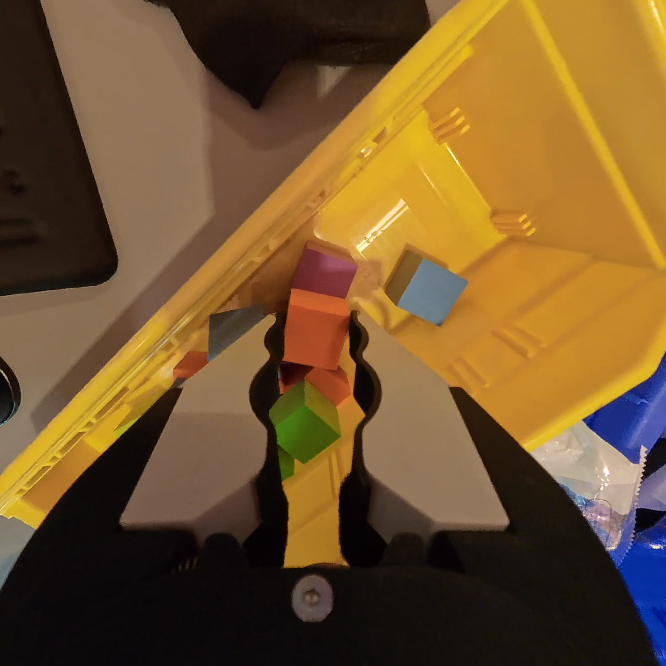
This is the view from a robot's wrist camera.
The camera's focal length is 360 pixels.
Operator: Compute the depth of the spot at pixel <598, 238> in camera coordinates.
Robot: Roughly 0.135 m
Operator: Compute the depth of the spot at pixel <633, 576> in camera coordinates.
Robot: Roughly 0.236 m
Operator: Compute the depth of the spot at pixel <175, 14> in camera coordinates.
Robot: Roughly 0.144 m
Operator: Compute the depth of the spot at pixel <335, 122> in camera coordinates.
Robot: Roughly 0.170 m
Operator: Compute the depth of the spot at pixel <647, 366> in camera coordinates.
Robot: Roughly 0.106 m
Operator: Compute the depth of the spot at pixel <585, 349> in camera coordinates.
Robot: Roughly 0.121 m
